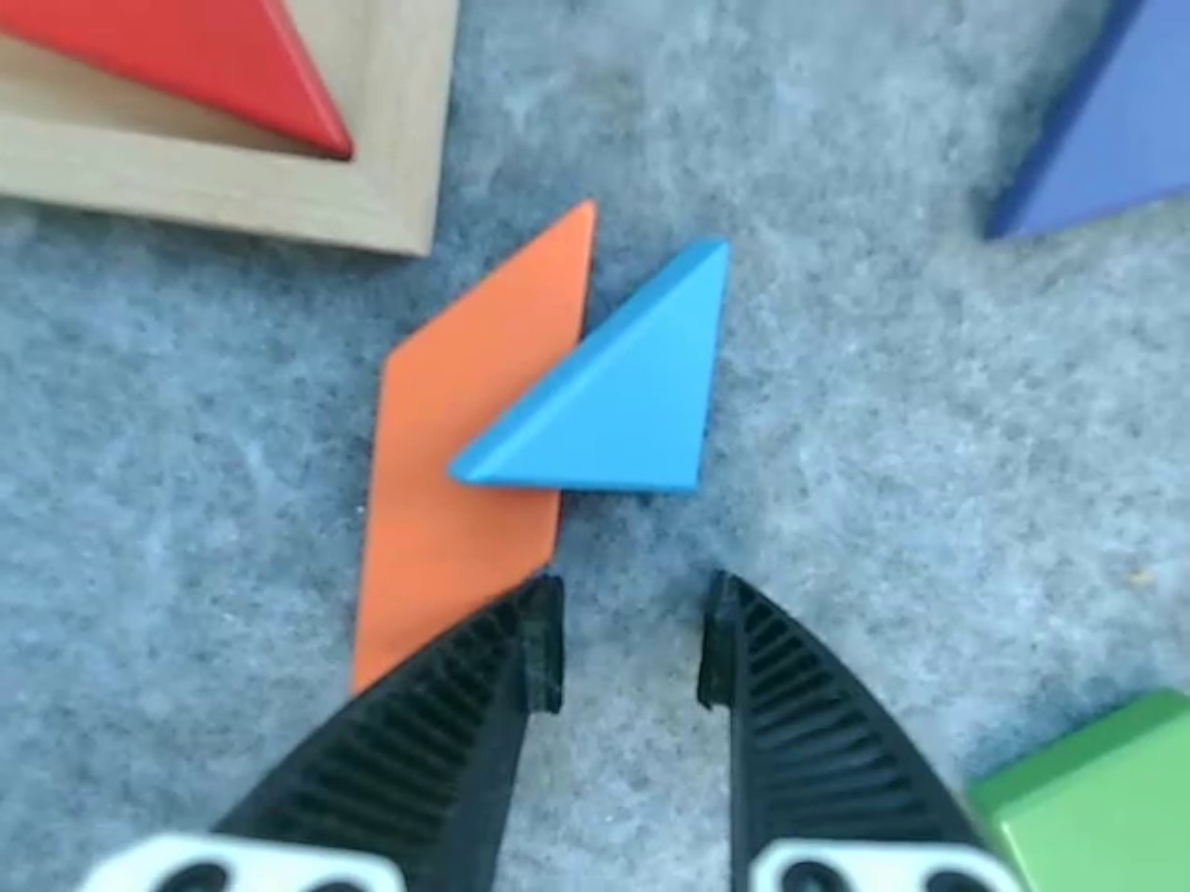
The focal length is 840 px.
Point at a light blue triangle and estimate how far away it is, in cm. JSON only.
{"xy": [621, 400], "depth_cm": 10.4}
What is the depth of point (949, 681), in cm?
12.7
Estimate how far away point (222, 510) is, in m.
0.118
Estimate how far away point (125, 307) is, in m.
0.114
